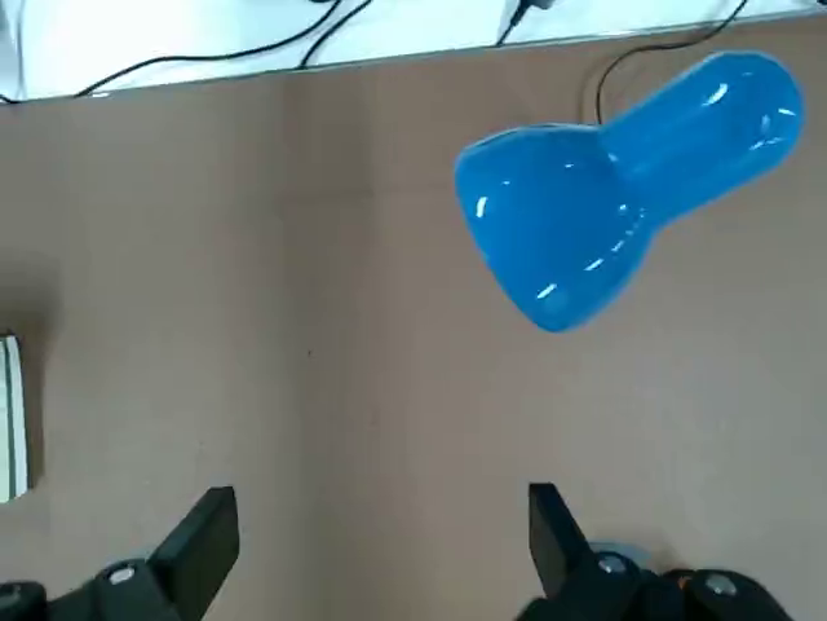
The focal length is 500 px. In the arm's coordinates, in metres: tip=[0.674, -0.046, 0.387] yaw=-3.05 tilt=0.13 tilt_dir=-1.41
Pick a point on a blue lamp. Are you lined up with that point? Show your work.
Blue lamp: pixel (566, 203)
Where the gripper would land: (412, 369)
Offset right in the picture ≈ 0.075 m
Offset up in the picture ≈ 0.102 m
Picture right, in the arm's axes = (cos(yaw), sin(yaw)) = (cos(-3.05), sin(-3.05)) = (-0.996, -0.091)
Picture up, in the arm's axes = (-sin(yaw), cos(yaw)) = (0.091, -0.996)
Move = offset right * picture right + offset up * picture up = 0.075 * (-0.996, -0.091) + 0.102 * (0.091, -0.996) = (-0.065, -0.108) m
New position = tip + move = (0.674, -0.046) + (-0.065, -0.108) = (0.609, -0.154) m
Length of the move = sqrt((-0.065)^2 + (-0.108)^2) = 0.126 m
Lined up (within 0.02 m)? 0.126 >= 0.02, so no
